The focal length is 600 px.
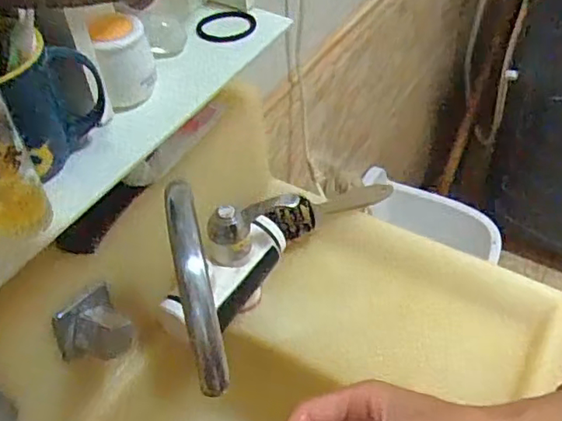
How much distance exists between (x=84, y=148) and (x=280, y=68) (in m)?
0.440

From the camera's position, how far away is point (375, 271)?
72.7 centimetres

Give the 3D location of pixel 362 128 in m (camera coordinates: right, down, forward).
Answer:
(0.181, -0.181, 1.319)

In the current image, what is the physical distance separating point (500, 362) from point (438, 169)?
113.4 cm

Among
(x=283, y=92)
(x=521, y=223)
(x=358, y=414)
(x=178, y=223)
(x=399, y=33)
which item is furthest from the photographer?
(x=521, y=223)

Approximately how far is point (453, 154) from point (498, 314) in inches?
43.02

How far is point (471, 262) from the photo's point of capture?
2.318 ft

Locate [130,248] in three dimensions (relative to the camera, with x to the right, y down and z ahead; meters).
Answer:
(-0.161, 0.041, 0.645)

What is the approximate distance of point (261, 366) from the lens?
0.681 meters

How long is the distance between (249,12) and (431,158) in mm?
1179

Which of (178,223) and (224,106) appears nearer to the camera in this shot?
(178,223)

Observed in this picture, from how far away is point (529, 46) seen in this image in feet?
4.378

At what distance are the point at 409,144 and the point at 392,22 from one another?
47.7cm

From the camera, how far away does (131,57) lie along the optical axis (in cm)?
50.9

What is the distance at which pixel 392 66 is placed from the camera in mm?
1385

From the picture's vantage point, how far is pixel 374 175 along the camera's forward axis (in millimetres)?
1395

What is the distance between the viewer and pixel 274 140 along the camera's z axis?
0.951 metres

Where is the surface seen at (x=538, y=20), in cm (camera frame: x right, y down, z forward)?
(55.9, -41.3, 128.4)

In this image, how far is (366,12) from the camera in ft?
3.706

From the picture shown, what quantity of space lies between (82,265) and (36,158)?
0.209m

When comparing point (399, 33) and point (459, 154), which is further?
point (459, 154)

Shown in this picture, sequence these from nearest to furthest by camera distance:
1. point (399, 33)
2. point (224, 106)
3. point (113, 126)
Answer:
1. point (113, 126)
2. point (224, 106)
3. point (399, 33)

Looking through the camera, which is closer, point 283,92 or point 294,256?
point 294,256
